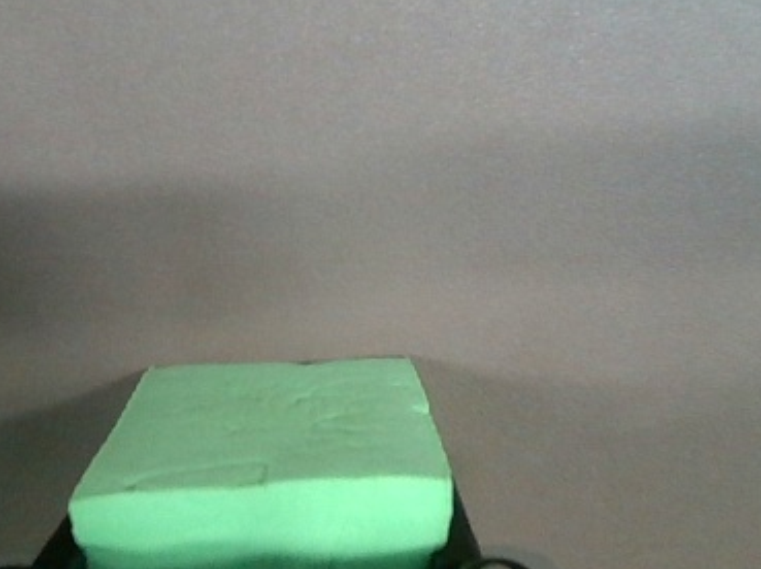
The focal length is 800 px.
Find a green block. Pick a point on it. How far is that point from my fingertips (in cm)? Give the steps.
Where the fingertips would meet: at (273, 500), depth ≈ 16.4 cm
Green block: at (260, 510), depth ≈ 12.2 cm
Ahead = object depth − fingertip depth = 12.2 − 16.4 = -4.2 cm
Right of the fingertips ≈ 0.1 cm
Down from the fingertips ≈ -1.4 cm
Straight-line distance = √(ahead² + right² + down²) = √((-4.2)² + 0.1² + (-1.4)²) = 4.4 cm
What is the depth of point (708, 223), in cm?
17.5
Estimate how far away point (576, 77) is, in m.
0.169
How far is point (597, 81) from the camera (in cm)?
16.9
